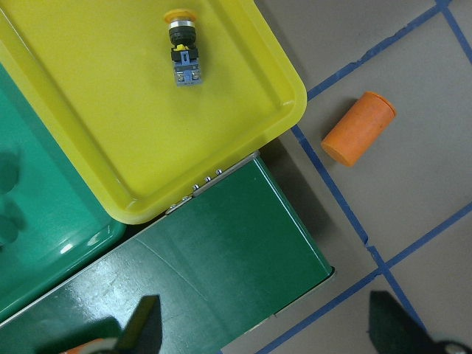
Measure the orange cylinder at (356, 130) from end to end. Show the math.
Real size ~ 8.7 cm
Edge pixels: (333, 158), (384, 98)
Apparent size = sqrt((384 - 333)**2 + (158 - 98)**2) = 79 px
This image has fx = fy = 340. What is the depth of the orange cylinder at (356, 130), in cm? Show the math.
Depth = focal length * real size / apparent size = 340 * 8.7 / 79 = 37.4 cm
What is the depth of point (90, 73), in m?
0.395
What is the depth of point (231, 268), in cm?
35.5
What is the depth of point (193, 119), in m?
0.410
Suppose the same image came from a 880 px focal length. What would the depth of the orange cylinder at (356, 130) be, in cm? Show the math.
Depth = focal length * real size / apparent size = 880 * 8.7 / 79 = 96.9 cm
